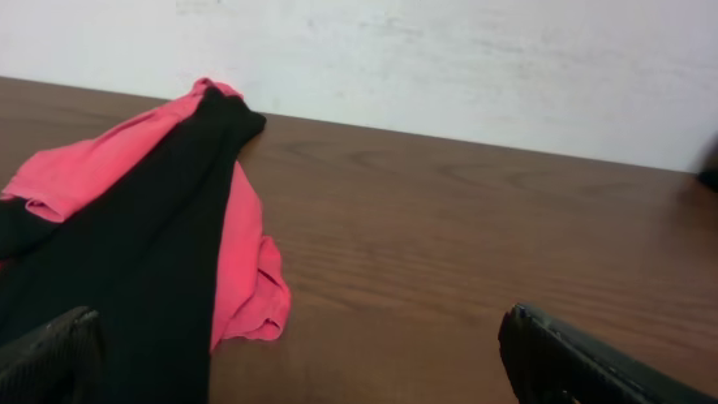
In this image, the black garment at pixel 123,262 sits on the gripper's left.
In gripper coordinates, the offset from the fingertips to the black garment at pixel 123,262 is 0.129 m to the left, 0.115 m down and 0.174 m forward.
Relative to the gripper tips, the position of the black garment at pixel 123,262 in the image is higher.
